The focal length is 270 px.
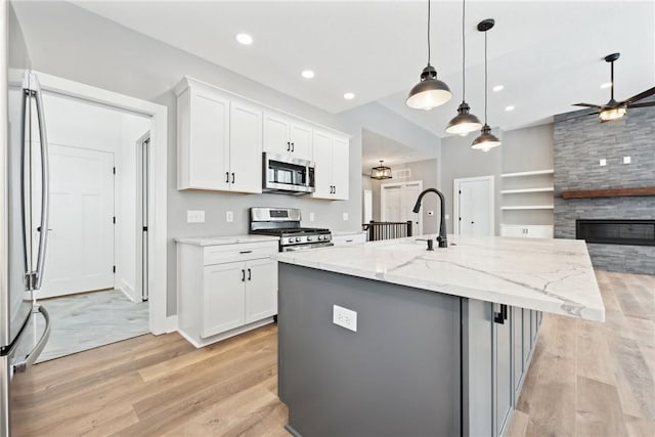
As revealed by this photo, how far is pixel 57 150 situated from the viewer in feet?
11.8

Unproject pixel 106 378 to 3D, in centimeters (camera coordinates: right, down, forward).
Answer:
(-149, 108, 185)

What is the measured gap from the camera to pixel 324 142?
152 inches

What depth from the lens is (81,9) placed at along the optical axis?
222 centimetres

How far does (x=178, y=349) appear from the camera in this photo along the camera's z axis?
2285 millimetres

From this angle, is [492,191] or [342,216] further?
[492,191]

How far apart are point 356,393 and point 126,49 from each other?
3.18m

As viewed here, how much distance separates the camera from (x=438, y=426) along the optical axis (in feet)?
2.92

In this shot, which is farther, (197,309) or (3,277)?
(197,309)

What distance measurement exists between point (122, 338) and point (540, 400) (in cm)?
319

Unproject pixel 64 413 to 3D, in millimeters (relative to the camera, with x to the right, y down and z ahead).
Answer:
(-1451, 1081, 1520)

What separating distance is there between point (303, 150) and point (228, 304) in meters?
2.08

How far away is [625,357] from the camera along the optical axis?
2.09 meters

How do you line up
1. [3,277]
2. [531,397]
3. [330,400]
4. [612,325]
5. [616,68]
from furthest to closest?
[616,68] > [612,325] > [531,397] > [330,400] > [3,277]

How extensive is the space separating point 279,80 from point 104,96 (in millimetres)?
1721

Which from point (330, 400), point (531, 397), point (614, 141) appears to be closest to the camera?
point (330, 400)

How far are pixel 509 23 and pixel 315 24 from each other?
162cm

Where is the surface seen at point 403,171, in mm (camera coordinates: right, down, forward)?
(2221, -1372, 8008)

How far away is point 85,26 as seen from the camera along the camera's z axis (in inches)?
87.8

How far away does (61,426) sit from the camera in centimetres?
143

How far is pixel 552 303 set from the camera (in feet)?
2.18

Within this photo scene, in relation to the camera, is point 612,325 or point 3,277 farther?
point 612,325

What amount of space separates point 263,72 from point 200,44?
2.21 feet
